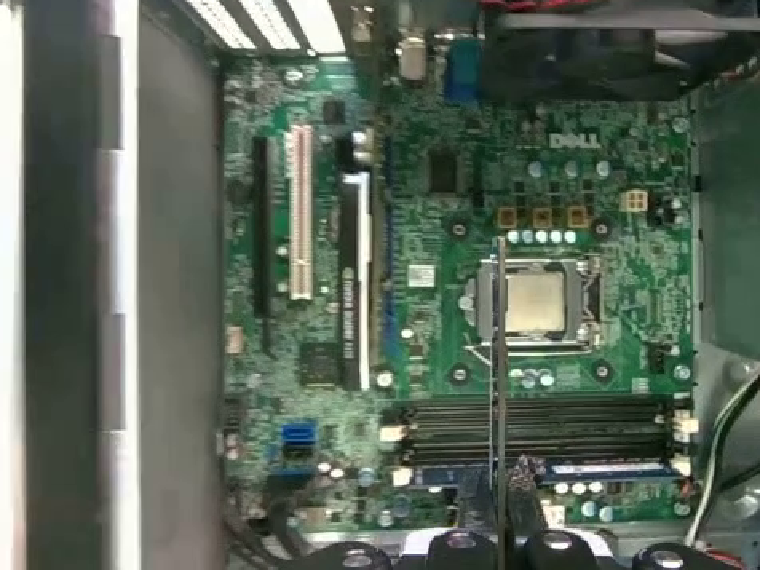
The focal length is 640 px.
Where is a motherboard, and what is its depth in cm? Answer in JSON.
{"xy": [376, 189], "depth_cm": 25.8}
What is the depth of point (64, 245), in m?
0.166
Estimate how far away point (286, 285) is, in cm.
31.2
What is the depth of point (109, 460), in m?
0.170
